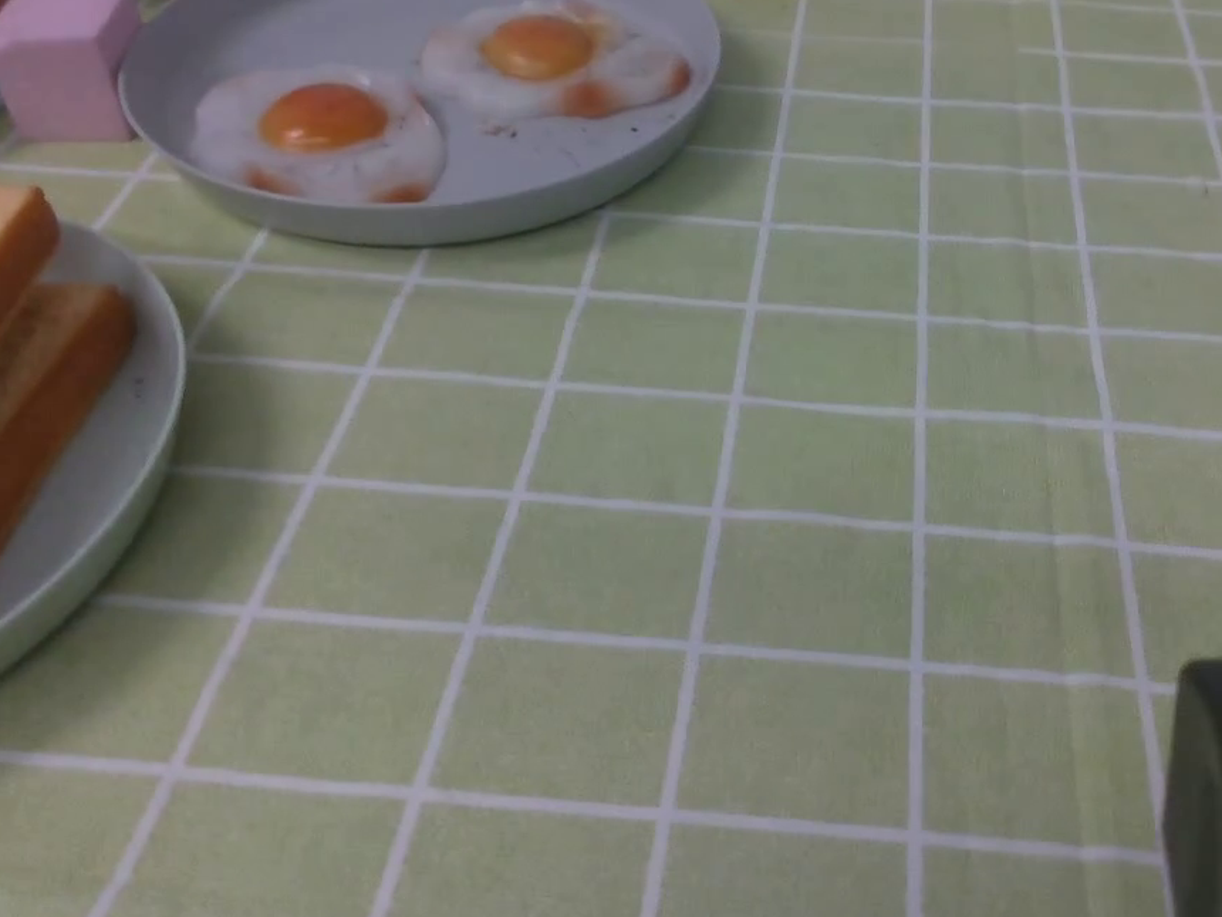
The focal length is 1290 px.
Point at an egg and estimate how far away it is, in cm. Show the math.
Position in the image: (317, 134)
Edges: (195, 114), (444, 149)
Apparent size = √((444 - 195)² + (149 - 114)²) = 251 px
True size ≈ 7.9 cm
Distance = focal length · true size / apparent size = 1290 · 7.9 / 251 = 40.6 cm
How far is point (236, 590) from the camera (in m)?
0.283
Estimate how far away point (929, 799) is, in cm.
25.2
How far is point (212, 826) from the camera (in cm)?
24.3
